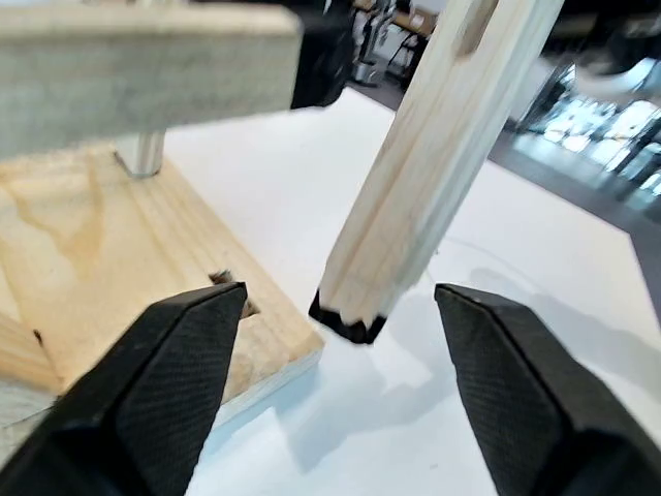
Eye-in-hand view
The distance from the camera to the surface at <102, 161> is 23 cm.
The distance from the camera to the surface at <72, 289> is 16 cm.
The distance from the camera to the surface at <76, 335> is 14 cm.
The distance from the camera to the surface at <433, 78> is 10 cm.
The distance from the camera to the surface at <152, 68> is 7 cm.
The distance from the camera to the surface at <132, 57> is 7 cm.
